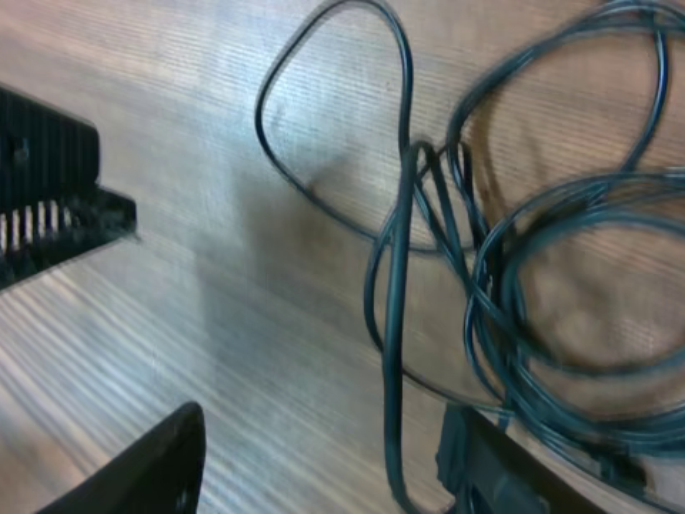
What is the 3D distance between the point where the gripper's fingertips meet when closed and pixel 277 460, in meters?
0.159

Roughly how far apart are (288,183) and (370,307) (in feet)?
0.256

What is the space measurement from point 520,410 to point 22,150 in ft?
0.635

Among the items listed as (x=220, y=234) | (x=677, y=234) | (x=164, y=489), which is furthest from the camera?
(x=220, y=234)

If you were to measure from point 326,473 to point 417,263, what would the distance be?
111 millimetres

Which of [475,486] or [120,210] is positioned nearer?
[475,486]

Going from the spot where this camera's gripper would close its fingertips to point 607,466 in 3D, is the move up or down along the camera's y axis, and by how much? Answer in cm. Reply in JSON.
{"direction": "down", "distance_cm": 4.6}

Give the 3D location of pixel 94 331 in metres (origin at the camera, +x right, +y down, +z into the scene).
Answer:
(-0.158, 0.048, 0.289)

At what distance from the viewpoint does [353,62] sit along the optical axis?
0.233 m

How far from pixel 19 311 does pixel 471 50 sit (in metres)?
0.335

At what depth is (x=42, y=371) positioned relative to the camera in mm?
306

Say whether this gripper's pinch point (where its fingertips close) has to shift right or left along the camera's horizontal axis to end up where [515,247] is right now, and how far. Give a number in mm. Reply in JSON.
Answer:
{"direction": "right", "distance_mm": 76}

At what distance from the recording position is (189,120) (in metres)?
0.270

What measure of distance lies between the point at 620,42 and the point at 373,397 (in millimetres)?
184

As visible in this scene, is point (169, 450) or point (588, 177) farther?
point (588, 177)

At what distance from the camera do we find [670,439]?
0.174 metres

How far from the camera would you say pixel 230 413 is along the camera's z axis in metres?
0.247

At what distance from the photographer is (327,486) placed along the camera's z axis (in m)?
0.224

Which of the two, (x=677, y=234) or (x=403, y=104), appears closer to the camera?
(x=677, y=234)

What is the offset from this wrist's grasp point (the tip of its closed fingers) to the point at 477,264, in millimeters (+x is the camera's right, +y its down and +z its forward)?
(62, -31, 109)

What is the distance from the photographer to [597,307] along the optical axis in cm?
18.6

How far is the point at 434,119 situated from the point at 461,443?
0.537 ft

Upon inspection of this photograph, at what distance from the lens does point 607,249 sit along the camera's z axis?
186 mm

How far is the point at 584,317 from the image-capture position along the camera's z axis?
0.187m

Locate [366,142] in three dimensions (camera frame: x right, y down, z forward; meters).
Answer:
(0.011, -0.056, 0.227)

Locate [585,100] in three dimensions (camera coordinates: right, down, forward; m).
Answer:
(0.100, -0.064, 0.192)

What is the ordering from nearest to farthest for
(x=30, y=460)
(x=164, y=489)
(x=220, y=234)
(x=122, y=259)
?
1. (x=164, y=489)
2. (x=220, y=234)
3. (x=122, y=259)
4. (x=30, y=460)
